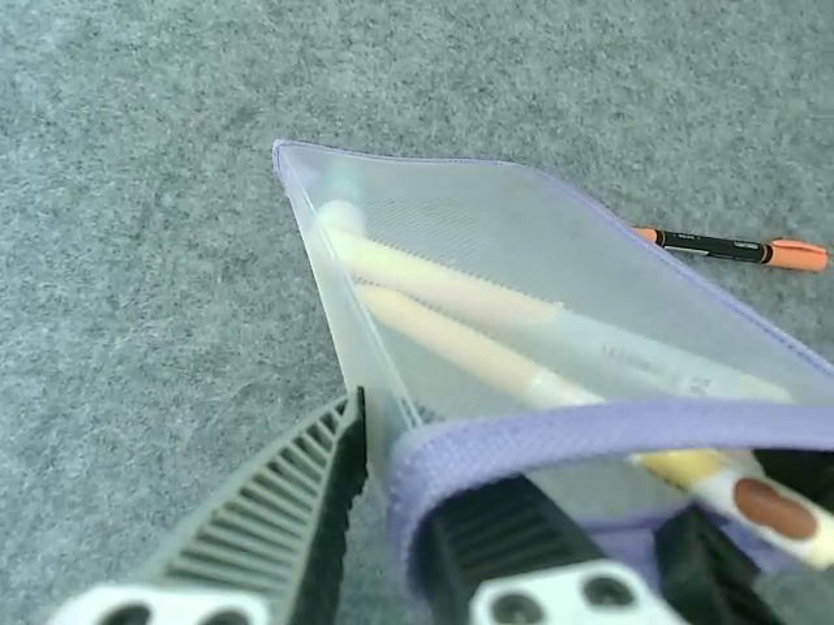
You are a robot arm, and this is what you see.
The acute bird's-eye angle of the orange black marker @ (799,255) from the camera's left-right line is 5 deg.
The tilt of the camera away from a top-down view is 17 deg.
